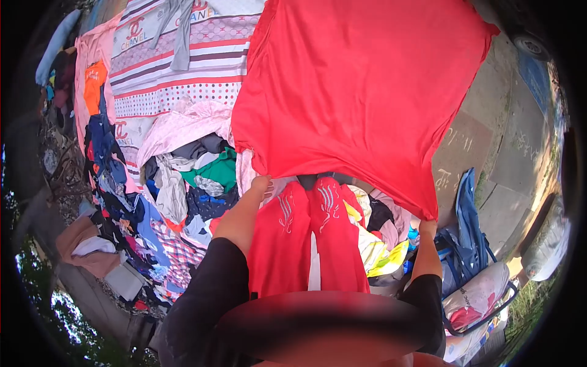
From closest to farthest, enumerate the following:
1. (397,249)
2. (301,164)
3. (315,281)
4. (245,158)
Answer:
(315,281)
(301,164)
(245,158)
(397,249)

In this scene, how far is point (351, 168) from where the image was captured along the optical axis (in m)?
0.829

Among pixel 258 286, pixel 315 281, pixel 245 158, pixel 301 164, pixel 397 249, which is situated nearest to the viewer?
pixel 315 281

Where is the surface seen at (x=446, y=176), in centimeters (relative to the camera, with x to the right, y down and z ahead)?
(102.7, 1.2, 91.6)

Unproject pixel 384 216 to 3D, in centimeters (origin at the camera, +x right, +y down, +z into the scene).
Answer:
(57.6, 25.7, 101.8)

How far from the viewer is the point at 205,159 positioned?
874mm

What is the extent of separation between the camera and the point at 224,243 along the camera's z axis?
1.272 feet

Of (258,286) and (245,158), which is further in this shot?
(245,158)

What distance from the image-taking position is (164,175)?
900 mm

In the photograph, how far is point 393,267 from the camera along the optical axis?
106.5cm

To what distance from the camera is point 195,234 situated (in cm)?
106.6

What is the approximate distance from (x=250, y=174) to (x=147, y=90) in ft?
3.141

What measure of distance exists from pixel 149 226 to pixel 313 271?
1.775 m

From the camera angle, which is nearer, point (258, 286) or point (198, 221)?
point (258, 286)

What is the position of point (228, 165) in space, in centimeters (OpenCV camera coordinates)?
(-29.9, -4.2, 88.0)

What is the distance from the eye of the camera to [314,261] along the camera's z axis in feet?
1.975

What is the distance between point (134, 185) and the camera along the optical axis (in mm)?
1224

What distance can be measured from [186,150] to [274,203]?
1.750ft

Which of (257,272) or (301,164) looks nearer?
(257,272)

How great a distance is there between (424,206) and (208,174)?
1024 mm

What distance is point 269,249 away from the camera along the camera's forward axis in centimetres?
74.9

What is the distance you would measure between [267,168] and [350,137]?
472 mm

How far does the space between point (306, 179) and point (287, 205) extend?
18.6 cm
